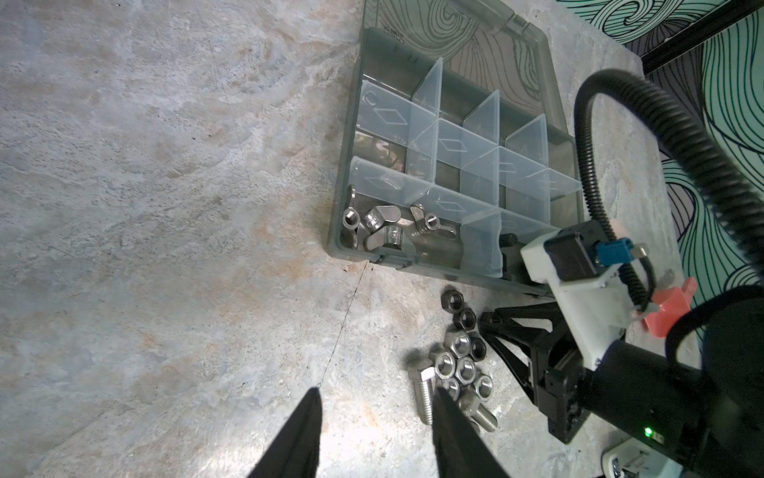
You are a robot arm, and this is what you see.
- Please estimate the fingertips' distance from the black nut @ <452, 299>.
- 20.8 centimeters.
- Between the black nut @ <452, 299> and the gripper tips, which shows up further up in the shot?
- The black nut @ <452, 299>.
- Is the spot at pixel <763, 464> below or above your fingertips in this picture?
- Below.
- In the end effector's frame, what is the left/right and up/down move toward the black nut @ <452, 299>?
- 8.3 centimeters right; 8.8 centimeters down.
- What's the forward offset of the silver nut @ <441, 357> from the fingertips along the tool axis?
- 12.7 centimeters.
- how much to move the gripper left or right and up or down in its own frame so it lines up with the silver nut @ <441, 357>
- 6.6 centimeters right; 12.2 centimeters down.
